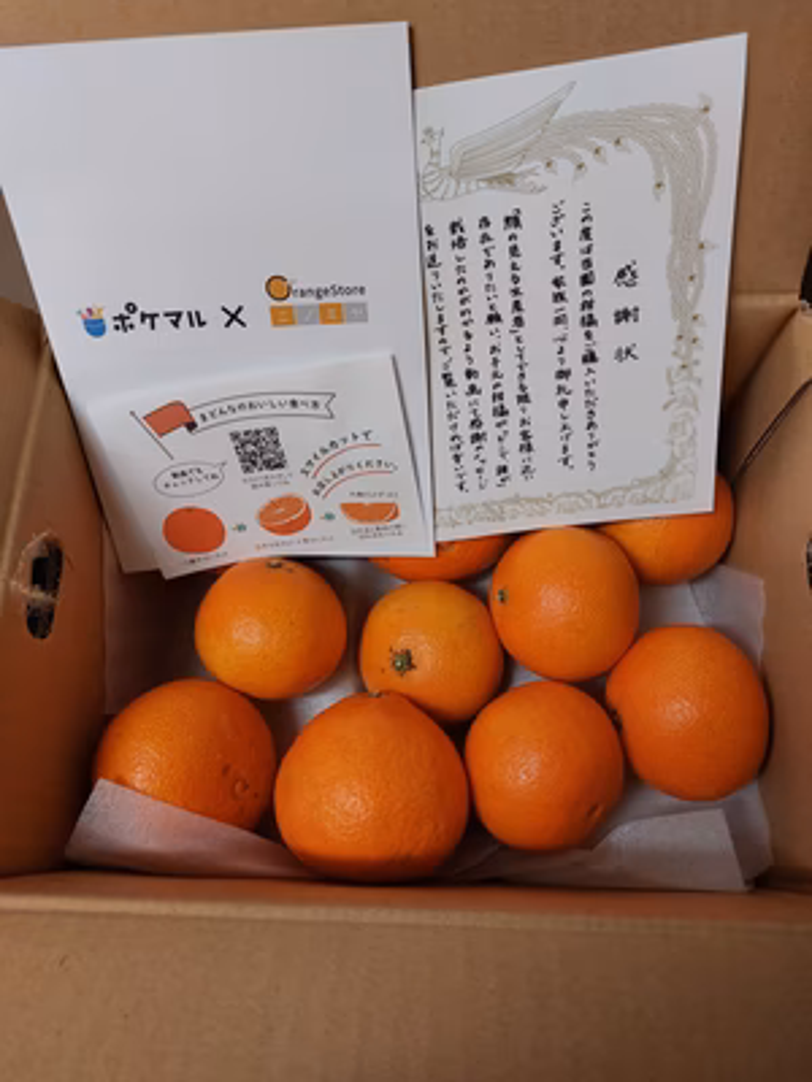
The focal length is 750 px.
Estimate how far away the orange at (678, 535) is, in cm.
42.5
